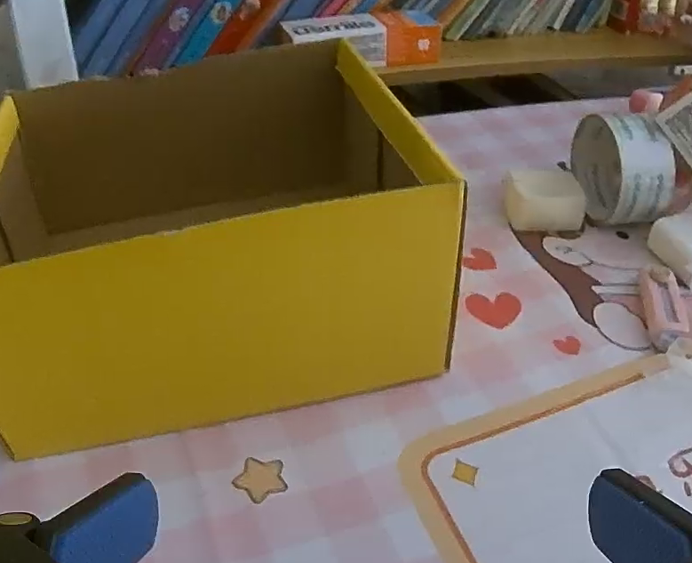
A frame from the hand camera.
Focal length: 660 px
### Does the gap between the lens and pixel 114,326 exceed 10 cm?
yes

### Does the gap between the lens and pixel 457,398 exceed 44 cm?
no

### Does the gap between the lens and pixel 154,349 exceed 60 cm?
no

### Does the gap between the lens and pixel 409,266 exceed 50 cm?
no

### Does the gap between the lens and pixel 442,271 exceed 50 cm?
no

